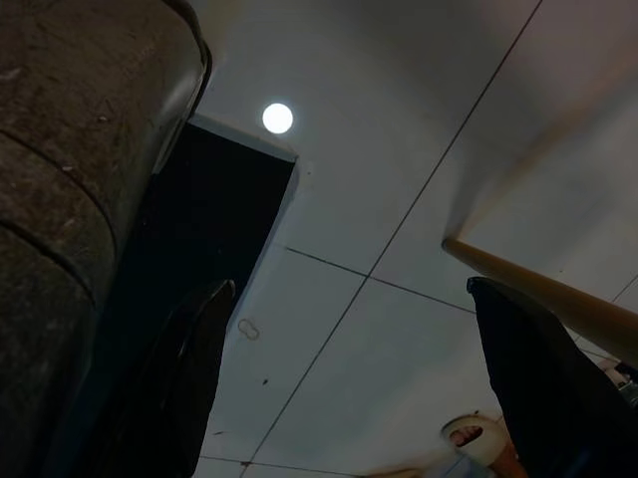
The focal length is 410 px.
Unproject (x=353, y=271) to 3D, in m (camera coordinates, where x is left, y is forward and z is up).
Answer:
(-0.053, 0.640, -0.062)

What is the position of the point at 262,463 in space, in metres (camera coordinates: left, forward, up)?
(0.119, 0.829, -0.479)

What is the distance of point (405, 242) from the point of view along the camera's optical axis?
2.053 ft

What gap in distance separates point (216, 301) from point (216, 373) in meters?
0.02

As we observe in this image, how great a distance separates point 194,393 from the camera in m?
0.08

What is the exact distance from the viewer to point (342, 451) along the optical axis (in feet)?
2.69

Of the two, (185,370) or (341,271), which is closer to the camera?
(185,370)

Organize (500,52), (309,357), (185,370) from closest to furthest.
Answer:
(185,370) → (500,52) → (309,357)

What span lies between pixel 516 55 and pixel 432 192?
0.20 metres

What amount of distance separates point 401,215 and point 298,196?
0.519 ft

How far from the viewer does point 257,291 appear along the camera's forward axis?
0.62 metres

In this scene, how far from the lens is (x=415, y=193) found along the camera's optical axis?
23.23 inches

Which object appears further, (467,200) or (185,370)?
(467,200)

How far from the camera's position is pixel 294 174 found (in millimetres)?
551

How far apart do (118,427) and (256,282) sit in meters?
0.56

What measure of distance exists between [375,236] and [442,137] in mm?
171

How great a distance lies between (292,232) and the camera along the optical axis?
0.59 metres

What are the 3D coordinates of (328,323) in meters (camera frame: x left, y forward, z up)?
(-0.014, 0.675, -0.152)

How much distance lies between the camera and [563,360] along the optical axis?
7.5 cm

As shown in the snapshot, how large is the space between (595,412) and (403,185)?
531 millimetres

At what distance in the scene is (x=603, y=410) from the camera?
6.6cm

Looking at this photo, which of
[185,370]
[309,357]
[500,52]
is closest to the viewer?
[185,370]
